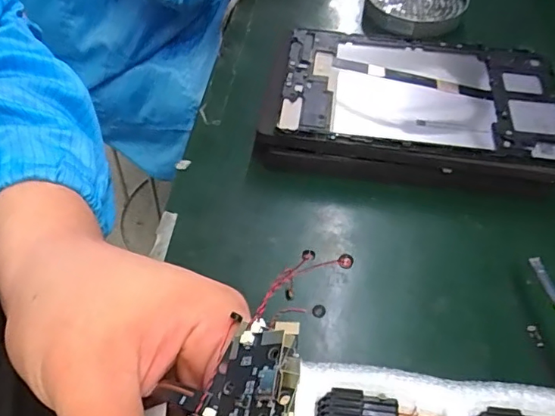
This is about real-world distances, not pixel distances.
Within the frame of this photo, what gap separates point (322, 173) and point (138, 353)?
0.297m

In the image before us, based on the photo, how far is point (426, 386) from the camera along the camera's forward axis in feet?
0.896

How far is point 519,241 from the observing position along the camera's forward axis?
16.27 inches

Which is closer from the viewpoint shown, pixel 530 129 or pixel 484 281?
pixel 484 281

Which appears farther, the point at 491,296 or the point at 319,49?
the point at 319,49

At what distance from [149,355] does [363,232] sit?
0.264m

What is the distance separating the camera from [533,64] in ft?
1.630

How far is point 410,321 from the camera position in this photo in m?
0.363

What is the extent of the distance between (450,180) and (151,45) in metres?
0.510

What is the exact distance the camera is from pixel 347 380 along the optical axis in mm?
274

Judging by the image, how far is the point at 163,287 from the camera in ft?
0.605

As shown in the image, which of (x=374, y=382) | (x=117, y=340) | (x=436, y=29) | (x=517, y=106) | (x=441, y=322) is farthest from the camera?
(x=436, y=29)

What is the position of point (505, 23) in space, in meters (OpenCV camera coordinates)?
(0.364, -0.295, 0.839)

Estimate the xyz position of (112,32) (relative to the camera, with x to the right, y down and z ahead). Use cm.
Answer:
(-24.4, -25.9, 74.5)

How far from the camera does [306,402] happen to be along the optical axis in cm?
26.8

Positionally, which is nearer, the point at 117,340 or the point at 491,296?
the point at 117,340

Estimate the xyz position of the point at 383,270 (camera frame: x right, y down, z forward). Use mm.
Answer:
(80, 47, 387)

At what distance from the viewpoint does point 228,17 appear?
1.929 ft

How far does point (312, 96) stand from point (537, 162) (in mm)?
188

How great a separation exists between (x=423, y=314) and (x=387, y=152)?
0.131 meters

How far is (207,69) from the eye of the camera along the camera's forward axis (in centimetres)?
74.5

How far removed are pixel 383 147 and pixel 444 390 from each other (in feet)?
0.664

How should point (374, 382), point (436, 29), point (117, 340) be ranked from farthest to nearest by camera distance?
point (436, 29)
point (374, 382)
point (117, 340)
